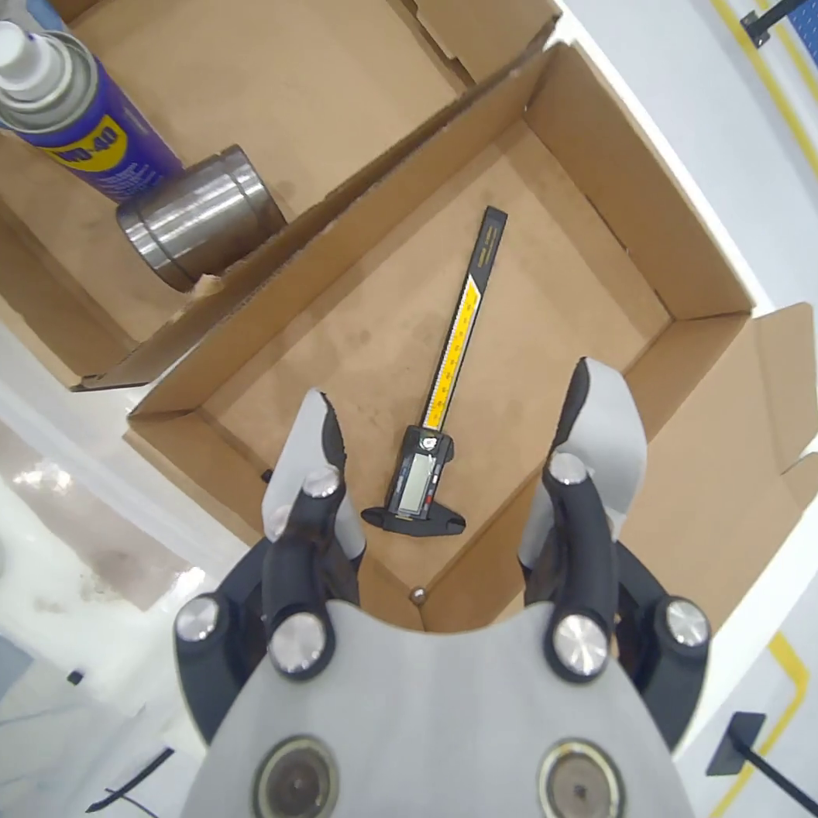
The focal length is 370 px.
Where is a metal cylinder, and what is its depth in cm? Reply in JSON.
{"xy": [208, 217], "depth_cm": 17.8}
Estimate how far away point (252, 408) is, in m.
0.231
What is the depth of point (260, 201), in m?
0.183
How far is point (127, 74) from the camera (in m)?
0.200
